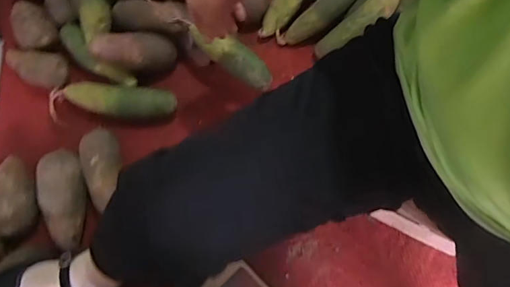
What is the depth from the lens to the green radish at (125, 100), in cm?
72.9
